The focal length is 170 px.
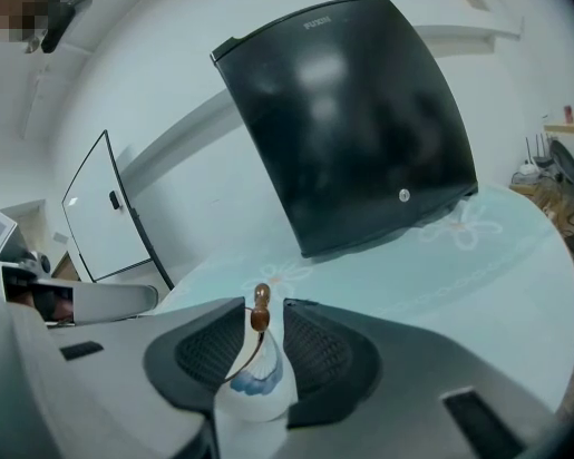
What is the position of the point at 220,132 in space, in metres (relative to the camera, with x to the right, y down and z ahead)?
(-0.374, -0.561, 0.823)

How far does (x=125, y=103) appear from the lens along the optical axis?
635 millimetres

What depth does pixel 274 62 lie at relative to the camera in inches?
8.24

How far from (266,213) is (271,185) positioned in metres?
0.161

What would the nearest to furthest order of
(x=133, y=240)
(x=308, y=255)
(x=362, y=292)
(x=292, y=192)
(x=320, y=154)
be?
(x=362, y=292) < (x=320, y=154) < (x=292, y=192) < (x=308, y=255) < (x=133, y=240)

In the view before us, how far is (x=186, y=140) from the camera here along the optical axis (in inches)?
33.34

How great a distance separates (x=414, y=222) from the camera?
0.277 metres

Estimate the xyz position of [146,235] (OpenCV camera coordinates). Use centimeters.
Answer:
(-79.1, 4.9, 76.5)

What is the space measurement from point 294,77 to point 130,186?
4.807 feet

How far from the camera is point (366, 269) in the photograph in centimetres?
26.4

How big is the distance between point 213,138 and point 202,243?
0.689 metres

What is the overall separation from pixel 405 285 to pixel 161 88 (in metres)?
1.310

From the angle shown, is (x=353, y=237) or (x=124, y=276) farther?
(x=124, y=276)

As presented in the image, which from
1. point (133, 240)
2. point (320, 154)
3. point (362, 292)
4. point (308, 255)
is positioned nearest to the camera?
point (362, 292)

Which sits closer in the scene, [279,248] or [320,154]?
[320,154]

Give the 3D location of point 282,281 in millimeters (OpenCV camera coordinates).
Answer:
(-8, 103, 329)

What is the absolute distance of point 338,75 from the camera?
0.687 ft

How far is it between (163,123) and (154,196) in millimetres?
549

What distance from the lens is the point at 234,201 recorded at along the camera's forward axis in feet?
3.107

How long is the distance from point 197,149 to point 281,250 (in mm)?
846

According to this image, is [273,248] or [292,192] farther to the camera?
[273,248]

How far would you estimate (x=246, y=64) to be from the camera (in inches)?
8.36

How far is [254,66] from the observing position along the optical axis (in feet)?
0.701
